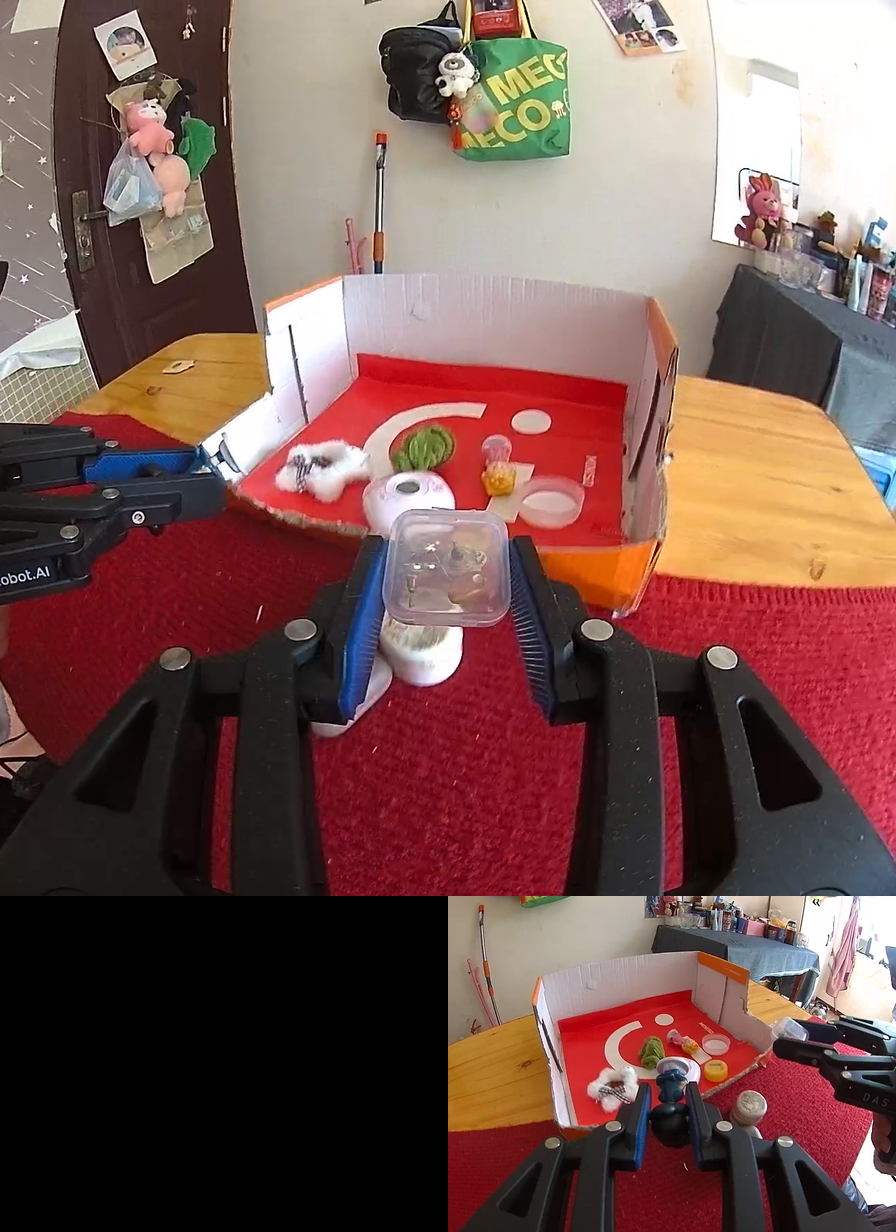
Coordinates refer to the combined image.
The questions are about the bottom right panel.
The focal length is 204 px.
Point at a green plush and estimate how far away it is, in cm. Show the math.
Pixel: (652, 1051)
Opposite edges: (641, 1064), (661, 1040)
Span in pixels = sqrt((661 - 641)**2 + (1064 - 1040)**2) = 31 px
Actual span ~ 3.9 cm
Depth = focal length * actual span / span in pixels = 204 * 3.9 / 31 = 25.7 cm
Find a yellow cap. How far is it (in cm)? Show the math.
Pixel: (716, 1071)
Opposite edges: (702, 1071), (728, 1071)
Span in pixels = 728 - 702 = 26 px
Actual span ~ 3.1 cm
Depth = focal length * actual span / span in pixels = 204 * 3.1 / 26 = 24.3 cm
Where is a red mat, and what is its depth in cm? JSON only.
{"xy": [784, 1105], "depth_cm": 21.7}
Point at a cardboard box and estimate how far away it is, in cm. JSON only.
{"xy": [618, 972], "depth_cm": 31.0}
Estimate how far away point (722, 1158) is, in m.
0.07
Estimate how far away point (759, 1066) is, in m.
0.27
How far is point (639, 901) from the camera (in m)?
1.10
